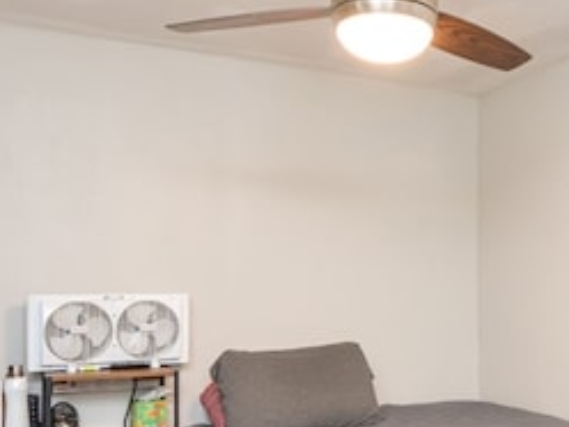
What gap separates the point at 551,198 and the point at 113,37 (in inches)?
84.8

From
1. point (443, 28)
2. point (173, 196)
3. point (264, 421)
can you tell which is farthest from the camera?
point (173, 196)

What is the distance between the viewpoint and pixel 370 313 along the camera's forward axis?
3.98 metres

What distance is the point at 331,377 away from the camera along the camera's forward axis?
3.40 metres

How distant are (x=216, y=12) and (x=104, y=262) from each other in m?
1.22

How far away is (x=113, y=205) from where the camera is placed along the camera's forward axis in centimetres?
366

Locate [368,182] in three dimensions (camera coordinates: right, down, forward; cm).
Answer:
(46, -16, 405)

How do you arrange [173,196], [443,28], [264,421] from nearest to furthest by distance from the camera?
[443,28] < [264,421] < [173,196]

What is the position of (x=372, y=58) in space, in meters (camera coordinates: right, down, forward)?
(0.26, -0.44, 2.19)

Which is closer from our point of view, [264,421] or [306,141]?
[264,421]

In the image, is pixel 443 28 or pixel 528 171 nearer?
pixel 443 28

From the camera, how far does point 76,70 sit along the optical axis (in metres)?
3.68

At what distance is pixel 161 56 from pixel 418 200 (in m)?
1.47

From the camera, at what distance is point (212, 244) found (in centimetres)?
376

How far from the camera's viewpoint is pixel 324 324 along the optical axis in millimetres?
3893

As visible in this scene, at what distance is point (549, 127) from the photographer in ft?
11.8

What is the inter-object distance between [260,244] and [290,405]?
905 millimetres

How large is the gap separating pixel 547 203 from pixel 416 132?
35.1 inches

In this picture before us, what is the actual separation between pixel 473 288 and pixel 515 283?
14.9 inches

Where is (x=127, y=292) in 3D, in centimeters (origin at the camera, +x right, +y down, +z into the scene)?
(-68, 37, 363)

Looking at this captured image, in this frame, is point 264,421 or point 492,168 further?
point 492,168

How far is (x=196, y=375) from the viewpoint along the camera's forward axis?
367cm

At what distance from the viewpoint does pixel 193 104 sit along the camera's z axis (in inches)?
150
